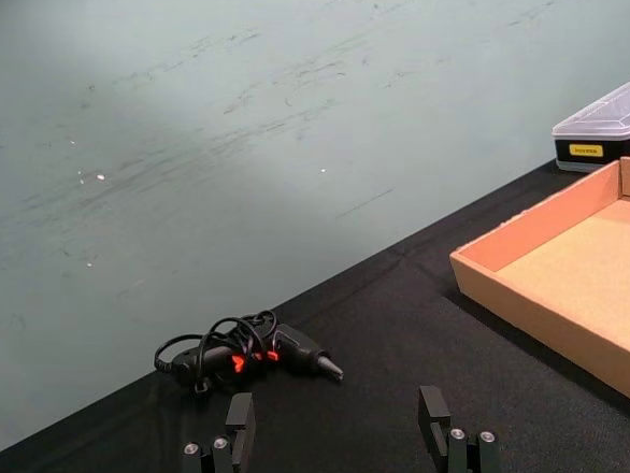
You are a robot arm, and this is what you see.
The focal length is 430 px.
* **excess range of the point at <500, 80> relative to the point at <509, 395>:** 51cm.
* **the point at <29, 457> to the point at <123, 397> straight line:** 9cm.
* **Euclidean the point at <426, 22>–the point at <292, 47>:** 23cm.
